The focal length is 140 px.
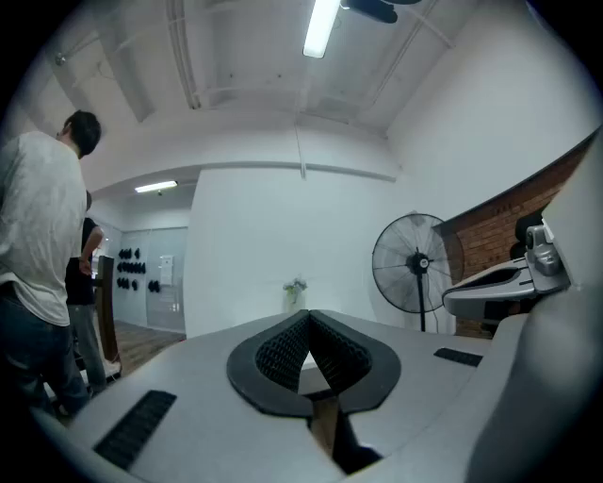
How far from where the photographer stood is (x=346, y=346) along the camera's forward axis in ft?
0.213

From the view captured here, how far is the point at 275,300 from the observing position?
3.380 ft

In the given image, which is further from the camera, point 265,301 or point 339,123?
point 339,123

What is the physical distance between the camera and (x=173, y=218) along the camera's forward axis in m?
2.699

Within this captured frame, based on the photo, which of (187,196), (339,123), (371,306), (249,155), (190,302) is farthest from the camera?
(187,196)

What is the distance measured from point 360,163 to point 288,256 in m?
1.398

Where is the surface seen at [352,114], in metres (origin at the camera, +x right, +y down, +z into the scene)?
(0.720, -1.911, 1.691)

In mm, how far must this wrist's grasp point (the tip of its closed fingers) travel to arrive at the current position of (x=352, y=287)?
1185

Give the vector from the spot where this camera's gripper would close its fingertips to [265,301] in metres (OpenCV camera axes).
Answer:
(-0.312, 0.409, 0.904)

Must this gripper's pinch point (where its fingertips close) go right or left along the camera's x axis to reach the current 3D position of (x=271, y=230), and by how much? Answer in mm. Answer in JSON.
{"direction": "left", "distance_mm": 290}

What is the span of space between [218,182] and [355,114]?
215.9 centimetres

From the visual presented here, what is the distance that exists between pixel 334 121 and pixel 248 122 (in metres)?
1.225

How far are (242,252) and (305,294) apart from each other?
606 millimetres

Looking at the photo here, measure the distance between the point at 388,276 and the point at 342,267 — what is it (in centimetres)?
39.6

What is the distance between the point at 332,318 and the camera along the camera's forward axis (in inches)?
3.61

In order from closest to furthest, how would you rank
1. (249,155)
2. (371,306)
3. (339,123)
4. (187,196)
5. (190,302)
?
(190,302) → (371,306) → (249,155) → (339,123) → (187,196)

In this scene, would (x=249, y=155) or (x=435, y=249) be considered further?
(x=249, y=155)

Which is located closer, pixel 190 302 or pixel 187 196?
pixel 190 302

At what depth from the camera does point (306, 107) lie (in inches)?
63.06

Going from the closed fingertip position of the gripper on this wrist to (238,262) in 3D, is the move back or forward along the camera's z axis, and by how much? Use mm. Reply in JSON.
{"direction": "forward", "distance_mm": 953}

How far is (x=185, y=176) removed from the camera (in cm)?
128.8

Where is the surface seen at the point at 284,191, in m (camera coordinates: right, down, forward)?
(-0.203, -0.475, 1.319)

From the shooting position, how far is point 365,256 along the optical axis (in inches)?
50.20

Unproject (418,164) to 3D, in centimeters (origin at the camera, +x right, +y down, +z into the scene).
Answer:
(144.8, -97.1, 141.3)

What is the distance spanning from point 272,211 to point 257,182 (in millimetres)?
364

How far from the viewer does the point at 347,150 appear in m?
1.588

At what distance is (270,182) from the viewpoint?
1326mm
